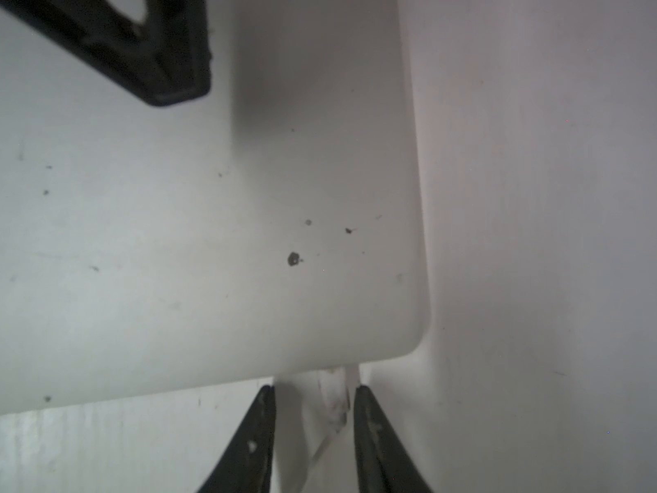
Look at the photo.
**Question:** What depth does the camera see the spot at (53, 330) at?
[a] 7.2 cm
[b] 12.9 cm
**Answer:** [a]

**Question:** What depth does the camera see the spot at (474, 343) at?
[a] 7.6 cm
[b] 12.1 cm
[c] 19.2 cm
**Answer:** [b]

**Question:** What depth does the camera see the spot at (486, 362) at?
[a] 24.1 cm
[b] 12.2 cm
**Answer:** [b]

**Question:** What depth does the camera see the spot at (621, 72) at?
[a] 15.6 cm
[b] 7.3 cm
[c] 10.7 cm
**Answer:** [a]

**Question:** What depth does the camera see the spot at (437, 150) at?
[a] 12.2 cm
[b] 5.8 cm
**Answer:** [a]

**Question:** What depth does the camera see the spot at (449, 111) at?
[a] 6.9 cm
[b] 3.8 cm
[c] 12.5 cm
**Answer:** [c]

